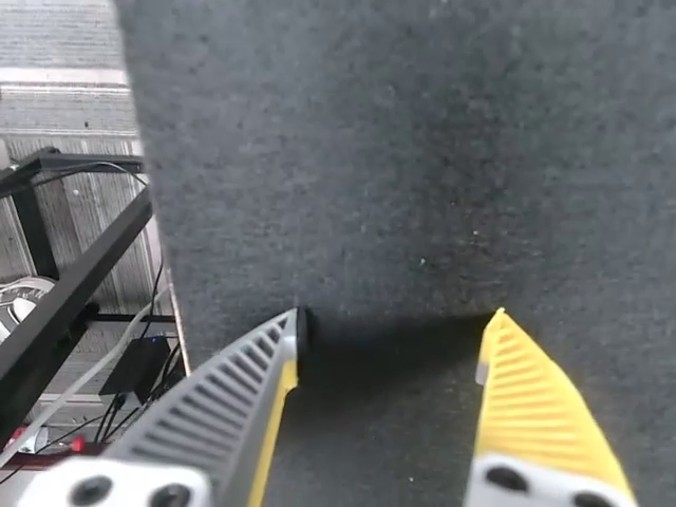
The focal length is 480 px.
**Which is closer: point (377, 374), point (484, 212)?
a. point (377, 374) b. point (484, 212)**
b

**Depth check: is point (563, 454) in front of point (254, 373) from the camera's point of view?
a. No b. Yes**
b

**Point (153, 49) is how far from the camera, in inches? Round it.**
3 inches.

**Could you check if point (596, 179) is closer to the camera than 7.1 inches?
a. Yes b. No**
a

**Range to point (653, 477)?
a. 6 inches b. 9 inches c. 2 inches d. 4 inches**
a

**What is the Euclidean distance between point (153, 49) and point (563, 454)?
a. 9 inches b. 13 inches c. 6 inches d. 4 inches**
d

